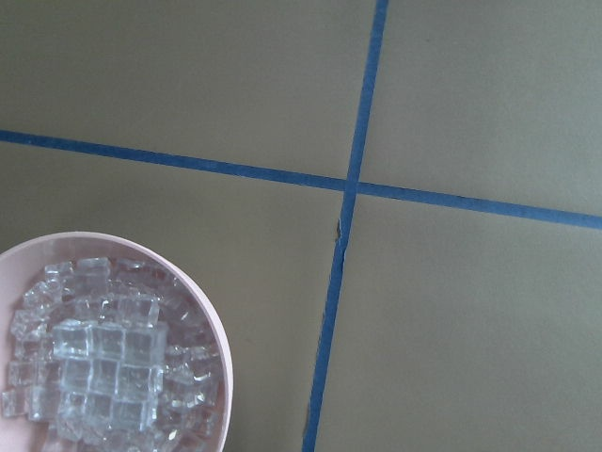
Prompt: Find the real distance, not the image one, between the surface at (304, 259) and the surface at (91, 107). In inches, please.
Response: approximately 9.2 in

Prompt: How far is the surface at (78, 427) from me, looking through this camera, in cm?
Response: approximately 31.2 cm

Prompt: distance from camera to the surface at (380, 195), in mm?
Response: approximately 361 mm

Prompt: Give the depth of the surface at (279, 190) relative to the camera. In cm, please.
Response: approximately 36.8 cm

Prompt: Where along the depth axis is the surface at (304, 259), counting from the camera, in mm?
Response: approximately 362 mm

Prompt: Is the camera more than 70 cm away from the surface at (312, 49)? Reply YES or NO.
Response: NO

